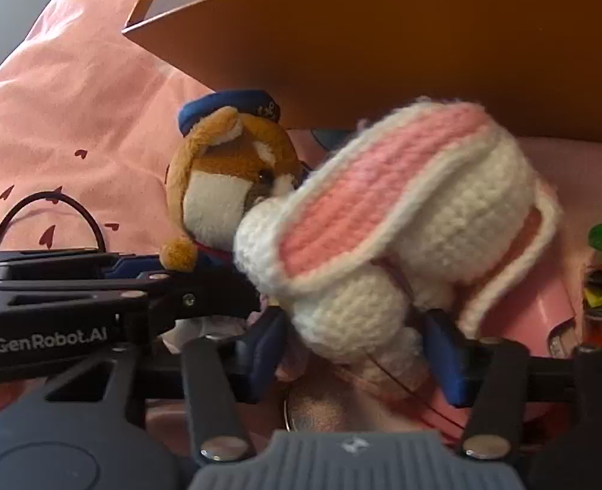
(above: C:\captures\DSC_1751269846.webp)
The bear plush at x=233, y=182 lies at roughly 171 millimetres from the camera.
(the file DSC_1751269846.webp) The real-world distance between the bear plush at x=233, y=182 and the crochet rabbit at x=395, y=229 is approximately 72 millimetres.
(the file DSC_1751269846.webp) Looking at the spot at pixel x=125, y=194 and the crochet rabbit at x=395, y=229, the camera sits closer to the crochet rabbit at x=395, y=229.
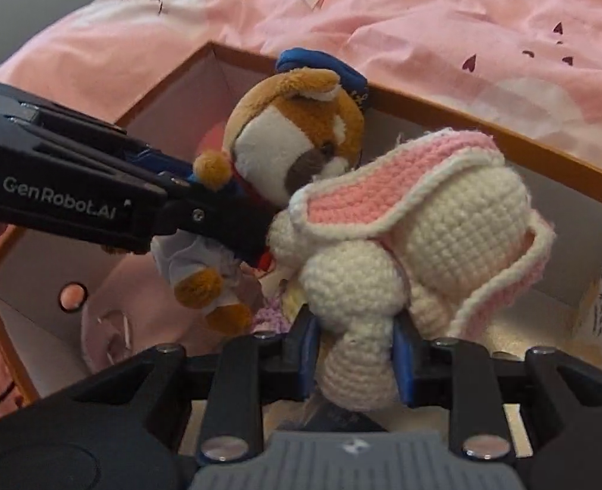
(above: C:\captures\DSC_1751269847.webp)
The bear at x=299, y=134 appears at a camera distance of 173 millimetres.
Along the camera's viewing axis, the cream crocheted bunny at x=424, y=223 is 115 millimetres out.
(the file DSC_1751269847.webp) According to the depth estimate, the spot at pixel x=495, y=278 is 120 millimetres from the camera.
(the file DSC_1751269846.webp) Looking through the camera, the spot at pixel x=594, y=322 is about 122 millimetres away.
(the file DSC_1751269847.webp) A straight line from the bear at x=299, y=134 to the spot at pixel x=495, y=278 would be 95 millimetres long.
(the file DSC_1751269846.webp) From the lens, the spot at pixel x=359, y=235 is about 131 millimetres away.
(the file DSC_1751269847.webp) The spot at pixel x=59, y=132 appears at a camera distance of 167 millimetres.
